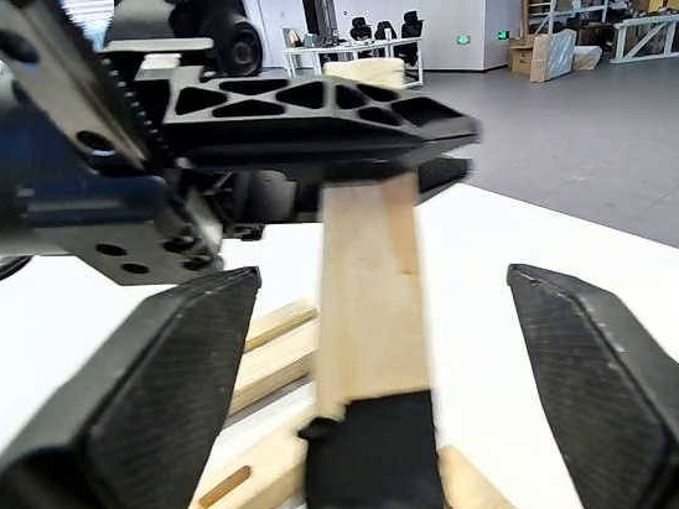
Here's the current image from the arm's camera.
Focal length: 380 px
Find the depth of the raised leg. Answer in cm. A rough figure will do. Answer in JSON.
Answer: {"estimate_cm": 10}
